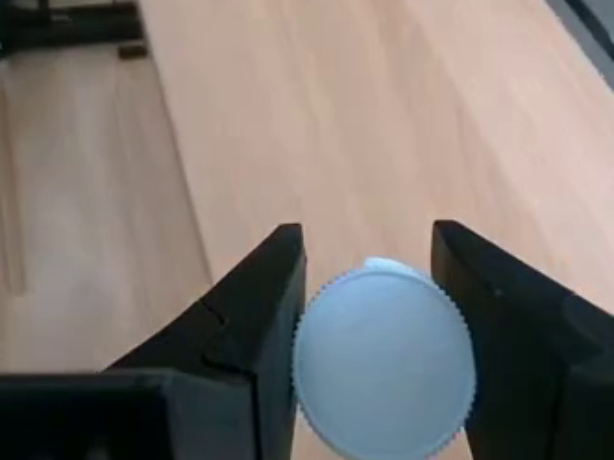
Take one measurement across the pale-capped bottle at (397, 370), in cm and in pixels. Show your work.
Actual span ≈ 2.5 cm
Endpoints: (300, 322), (472, 408)
Apparent span = √((472 − 300)² + (408 − 322)²) = 192 px
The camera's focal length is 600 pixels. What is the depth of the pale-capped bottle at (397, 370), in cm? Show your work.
Distance = focal length × actual span ÷ apparent span = 600 × 2.5 ÷ 192 = 7.8 cm
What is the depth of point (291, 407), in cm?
8.3
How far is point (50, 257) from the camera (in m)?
0.324
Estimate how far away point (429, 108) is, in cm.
24.1
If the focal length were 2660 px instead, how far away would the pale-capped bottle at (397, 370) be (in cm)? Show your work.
Distance = focal length × actual span ÷ apparent span = 2660 × 2.5 ÷ 192 = 34.6 cm
